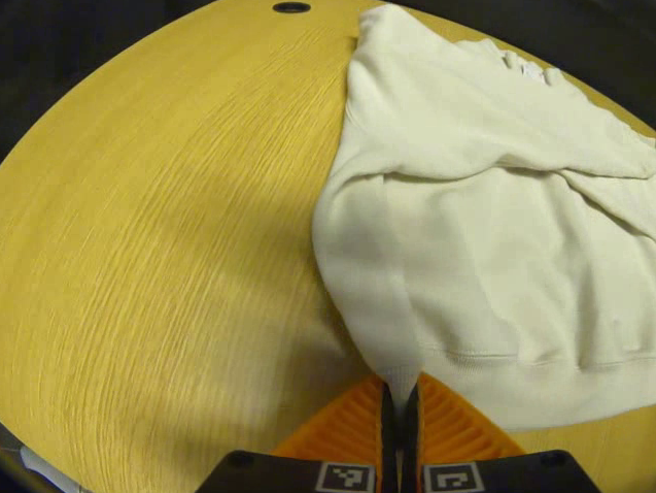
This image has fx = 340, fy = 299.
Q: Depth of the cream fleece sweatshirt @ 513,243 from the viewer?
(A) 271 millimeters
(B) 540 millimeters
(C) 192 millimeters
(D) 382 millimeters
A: C
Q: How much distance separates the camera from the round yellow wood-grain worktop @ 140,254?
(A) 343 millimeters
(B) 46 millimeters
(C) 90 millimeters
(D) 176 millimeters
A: D
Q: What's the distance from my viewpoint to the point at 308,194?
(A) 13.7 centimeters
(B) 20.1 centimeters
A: B
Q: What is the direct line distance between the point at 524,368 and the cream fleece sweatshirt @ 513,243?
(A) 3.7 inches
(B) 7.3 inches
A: A
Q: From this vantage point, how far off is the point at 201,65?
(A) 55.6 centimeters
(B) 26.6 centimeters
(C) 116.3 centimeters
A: B
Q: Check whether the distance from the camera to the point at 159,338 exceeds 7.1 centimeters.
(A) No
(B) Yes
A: B
